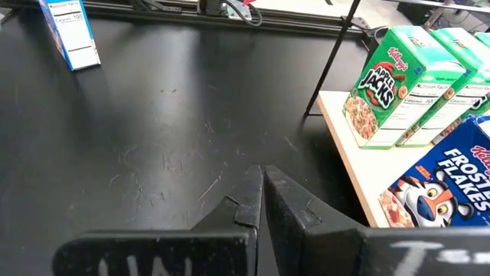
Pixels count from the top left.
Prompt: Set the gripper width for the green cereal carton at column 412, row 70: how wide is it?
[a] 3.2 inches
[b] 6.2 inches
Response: a

